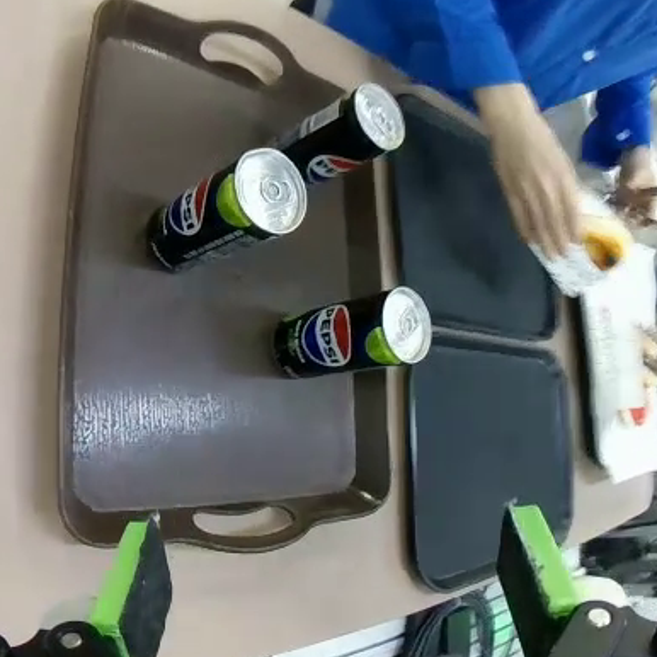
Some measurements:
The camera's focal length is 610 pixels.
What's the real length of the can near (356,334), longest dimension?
12.0 cm.
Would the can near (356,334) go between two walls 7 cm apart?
Yep.
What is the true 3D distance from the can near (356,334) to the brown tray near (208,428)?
12.5 cm.
